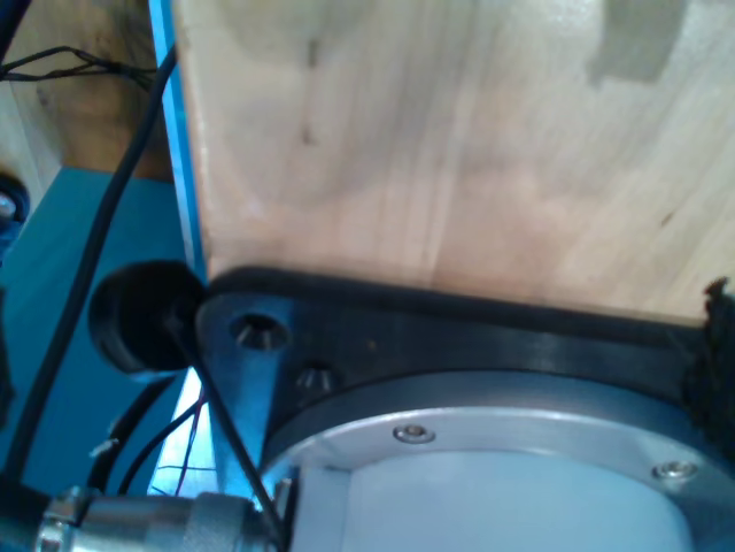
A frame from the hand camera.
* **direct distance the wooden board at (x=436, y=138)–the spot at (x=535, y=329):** 4.5 centimeters
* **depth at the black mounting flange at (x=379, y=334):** 13.5 centimeters
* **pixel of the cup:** not in this picture
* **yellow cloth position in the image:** not visible
